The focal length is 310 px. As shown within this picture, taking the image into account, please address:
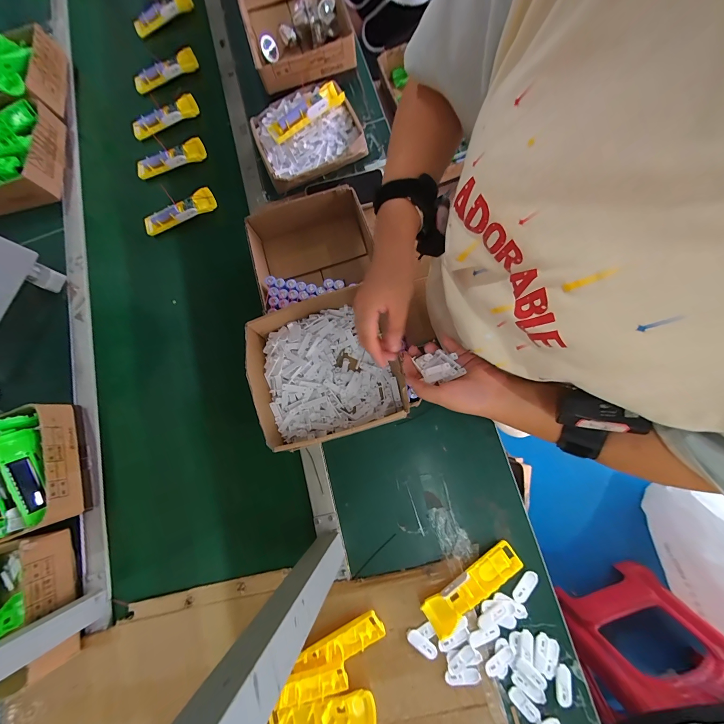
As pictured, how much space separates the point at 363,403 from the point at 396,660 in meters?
0.389

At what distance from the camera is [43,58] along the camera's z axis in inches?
30.29

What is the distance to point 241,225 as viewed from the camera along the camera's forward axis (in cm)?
73.9

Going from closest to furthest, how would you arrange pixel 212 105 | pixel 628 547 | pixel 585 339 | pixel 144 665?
pixel 585 339, pixel 144 665, pixel 212 105, pixel 628 547

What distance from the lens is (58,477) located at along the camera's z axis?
1.742 ft

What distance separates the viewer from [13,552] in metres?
0.594

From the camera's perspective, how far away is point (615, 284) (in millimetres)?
184

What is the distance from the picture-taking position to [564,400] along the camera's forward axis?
0.295 meters

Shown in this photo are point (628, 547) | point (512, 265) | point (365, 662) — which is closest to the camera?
point (512, 265)

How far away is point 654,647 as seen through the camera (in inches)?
38.55

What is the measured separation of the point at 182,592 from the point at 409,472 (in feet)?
1.463

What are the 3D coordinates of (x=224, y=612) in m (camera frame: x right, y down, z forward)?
(-0.228, 0.416, 0.513)

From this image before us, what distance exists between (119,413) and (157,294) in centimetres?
31.1

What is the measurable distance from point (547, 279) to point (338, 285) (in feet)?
1.183

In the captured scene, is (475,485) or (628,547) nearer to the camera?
(475,485)

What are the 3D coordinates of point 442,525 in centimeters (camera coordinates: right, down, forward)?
(13.2, 26.8, 50.6)

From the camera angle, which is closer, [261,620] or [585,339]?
[585,339]

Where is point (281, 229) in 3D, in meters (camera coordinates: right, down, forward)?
(-0.157, -0.259, 0.605)

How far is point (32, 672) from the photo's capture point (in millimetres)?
469

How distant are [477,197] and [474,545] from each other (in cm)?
49.8

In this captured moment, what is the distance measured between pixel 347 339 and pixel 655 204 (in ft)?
1.225

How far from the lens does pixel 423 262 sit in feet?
1.542

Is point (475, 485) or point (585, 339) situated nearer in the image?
point (585, 339)
